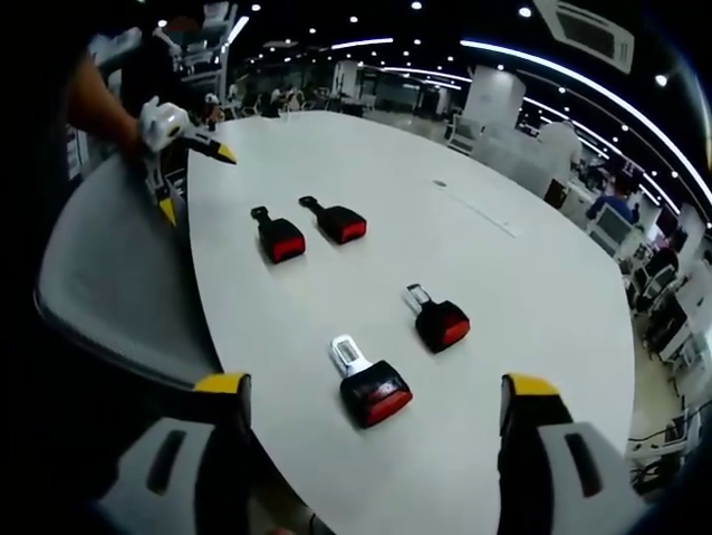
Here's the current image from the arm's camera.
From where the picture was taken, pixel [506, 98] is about 3179 mm away.
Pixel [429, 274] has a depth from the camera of 321 mm.
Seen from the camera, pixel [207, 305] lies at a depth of 236 mm.
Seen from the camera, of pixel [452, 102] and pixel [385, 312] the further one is pixel [452, 102].
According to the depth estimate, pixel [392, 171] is 617 mm from the camera.
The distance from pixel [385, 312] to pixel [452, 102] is 5553 mm.
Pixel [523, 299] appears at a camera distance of 307 mm.
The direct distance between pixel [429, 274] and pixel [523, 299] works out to 172 mm.
